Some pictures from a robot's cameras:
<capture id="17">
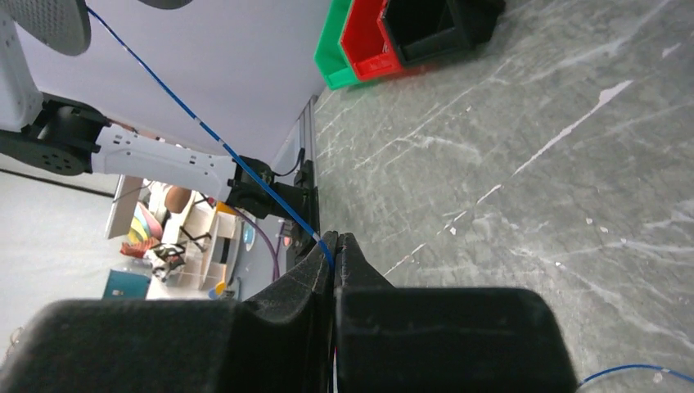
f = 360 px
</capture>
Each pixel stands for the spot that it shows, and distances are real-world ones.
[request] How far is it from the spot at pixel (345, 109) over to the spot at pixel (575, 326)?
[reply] 51.9 cm
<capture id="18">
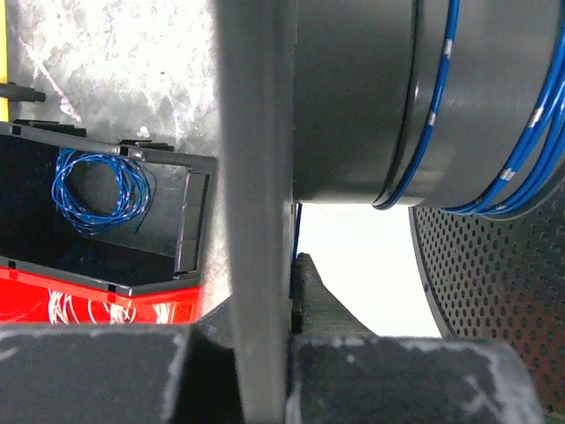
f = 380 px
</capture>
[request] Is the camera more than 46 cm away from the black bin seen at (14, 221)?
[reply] no
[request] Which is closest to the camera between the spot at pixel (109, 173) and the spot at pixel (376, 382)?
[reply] the spot at pixel (376, 382)
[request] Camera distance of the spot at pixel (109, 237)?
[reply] 39.6 cm
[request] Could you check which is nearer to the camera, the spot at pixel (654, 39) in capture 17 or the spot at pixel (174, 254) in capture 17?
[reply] the spot at pixel (654, 39) in capture 17
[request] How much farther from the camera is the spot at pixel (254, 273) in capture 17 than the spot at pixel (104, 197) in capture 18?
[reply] 46.8 cm
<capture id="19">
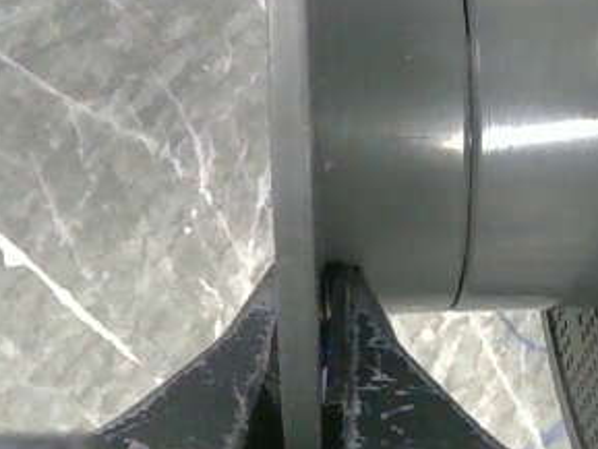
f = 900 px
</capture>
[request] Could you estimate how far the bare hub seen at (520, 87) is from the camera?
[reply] 13.1 cm
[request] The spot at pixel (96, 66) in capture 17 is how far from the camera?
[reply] 73.3 cm
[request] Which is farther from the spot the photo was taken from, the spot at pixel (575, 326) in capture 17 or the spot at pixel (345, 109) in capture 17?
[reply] the spot at pixel (345, 109) in capture 17
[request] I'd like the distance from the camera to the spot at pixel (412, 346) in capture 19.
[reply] 49.9 cm
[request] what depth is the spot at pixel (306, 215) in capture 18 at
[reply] 36.1 cm
